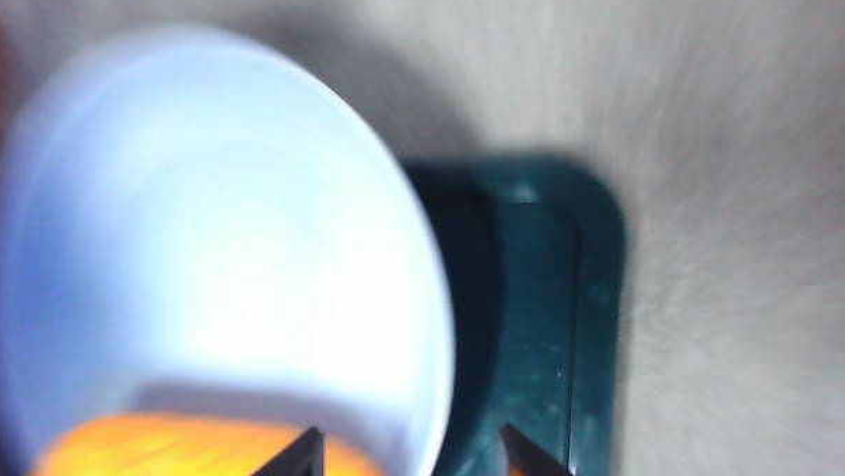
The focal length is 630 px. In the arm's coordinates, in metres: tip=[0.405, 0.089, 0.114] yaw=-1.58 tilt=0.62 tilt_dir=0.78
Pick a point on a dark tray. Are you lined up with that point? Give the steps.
Dark tray: pixel (529, 230)
Where the gripper would land if lowered straight down: (528, 403)
Offset right in the image: about 0.002 m
Offset up in the image: about 0.054 m
Image right, in the arm's axes = (cos(yaw), sin(yaw)) = (cos(-1.58), sin(-1.58)) = (-0.009, -1.000)
Image up, in the arm's axes = (-sin(yaw), cos(yaw)) = (1.000, -0.009)
Move = offset right * image right + offset up * image up = 0.002 * (-0.009, -1.000) + 0.054 * (1.000, -0.009) = (0.054, -0.002) m
Target = tip + move = (0.405, 0.089) + (0.054, -0.002) = (0.459, 0.087) m
Distance to move = sqrt(0.054^2 + (-0.002)^2) = 0.054 m
Lined up (within 0.02 m)? 0.054 >= 0.02, so no
